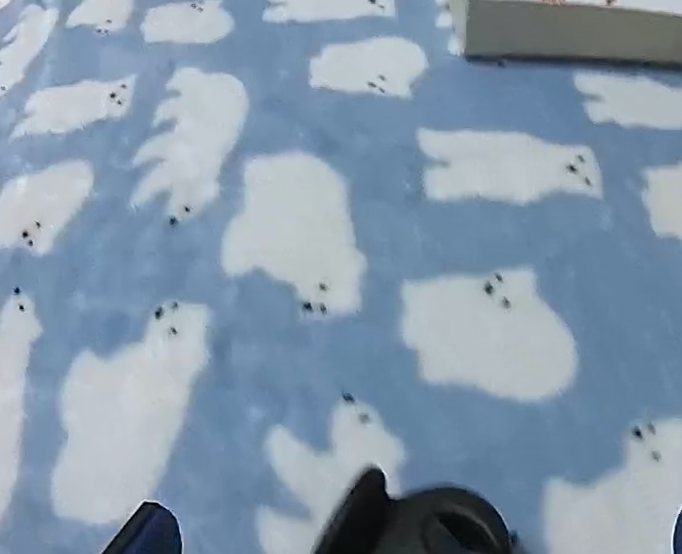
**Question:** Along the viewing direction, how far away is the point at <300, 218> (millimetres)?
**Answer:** Depth: 231 mm.

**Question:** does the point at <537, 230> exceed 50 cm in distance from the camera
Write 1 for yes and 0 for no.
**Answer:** 0

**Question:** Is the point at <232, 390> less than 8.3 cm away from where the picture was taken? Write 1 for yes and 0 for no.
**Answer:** 0

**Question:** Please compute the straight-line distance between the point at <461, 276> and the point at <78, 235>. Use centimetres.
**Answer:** roughly 15.5 cm

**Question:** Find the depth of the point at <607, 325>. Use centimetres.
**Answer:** The depth is 19.3 cm.

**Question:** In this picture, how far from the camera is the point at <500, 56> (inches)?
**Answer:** 11.2 in.

